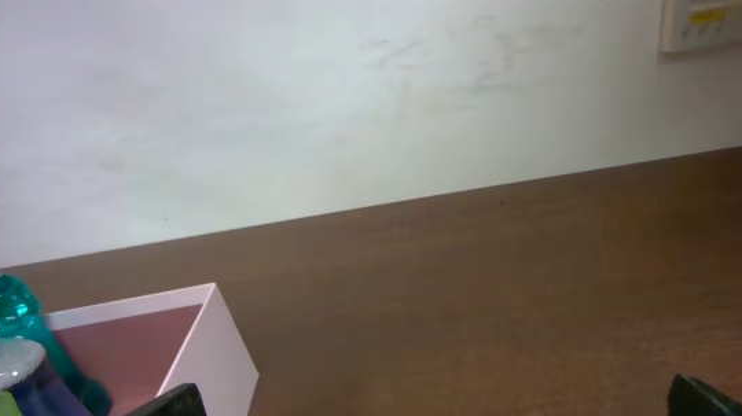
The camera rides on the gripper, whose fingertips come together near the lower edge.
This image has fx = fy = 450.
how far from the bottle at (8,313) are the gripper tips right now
roughly 33.0cm
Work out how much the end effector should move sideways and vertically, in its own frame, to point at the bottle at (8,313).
26.9cm to the left, 9.0cm down
